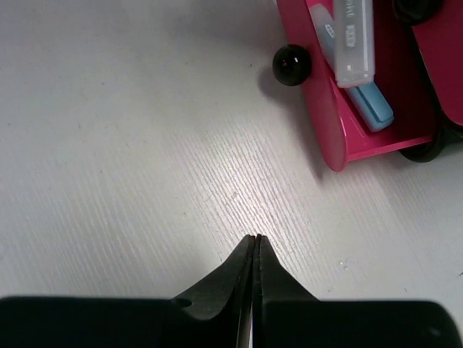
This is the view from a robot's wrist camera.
1. 50 mm of clearance, enough for the round black knob at pixel [292, 65]? True or false?
True
2. What's the distance from my viewpoint to the round black knob at pixel [292, 65]? No need to be exact.
~246 mm
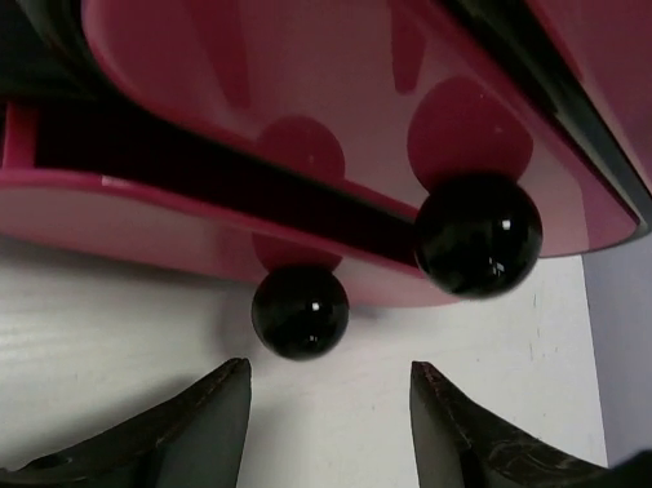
3. What's the distance from my viewpoint to the round black knob at pixel [478, 229]? No need to be exact.
~112 mm
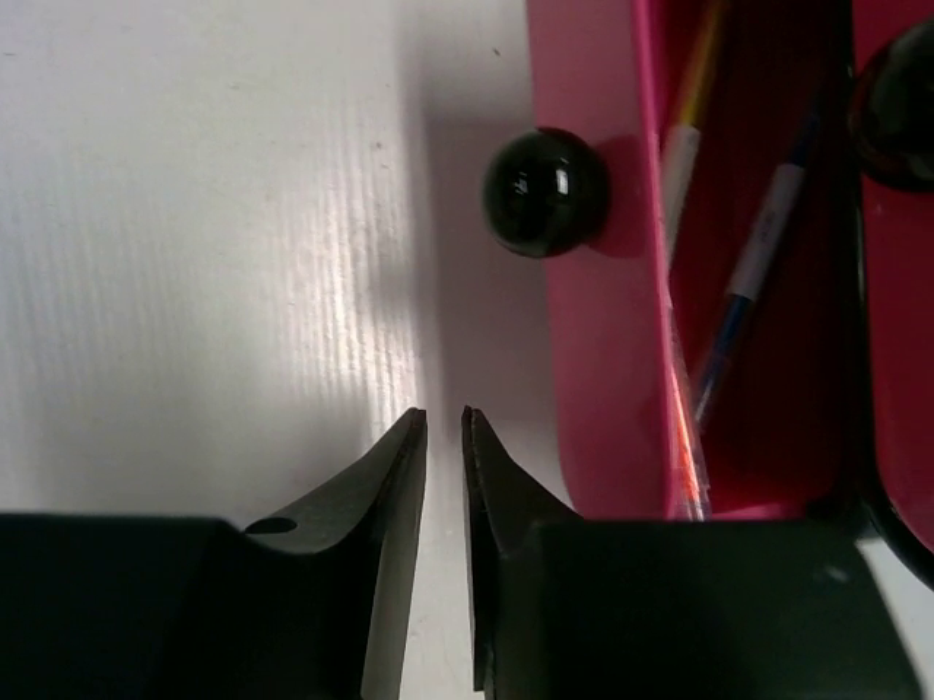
4. What's the distance from my viewpoint to the black knob at pixel [546, 188]? No need to be exact.
~128 mm
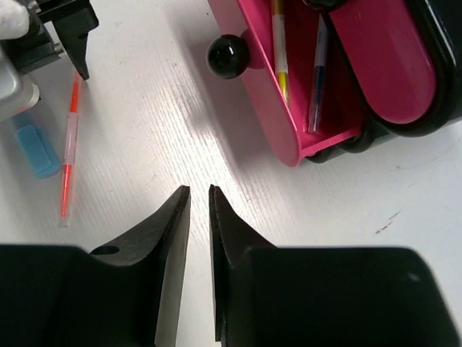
5. What's the distance from my viewpoint to the black knob at pixel [229, 53]? No need to be exact.
~214 mm
